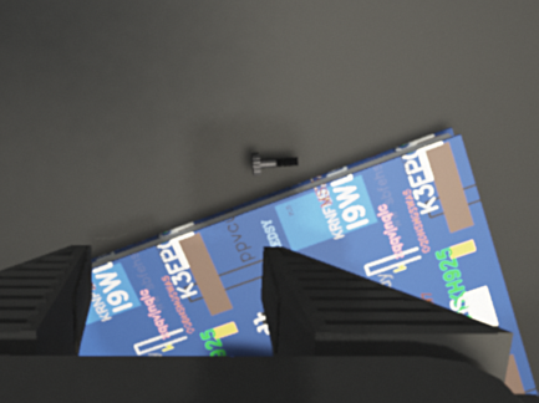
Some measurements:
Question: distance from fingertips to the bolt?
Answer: Estimated at 11.6cm.

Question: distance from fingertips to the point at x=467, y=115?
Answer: Estimated at 16.4cm.

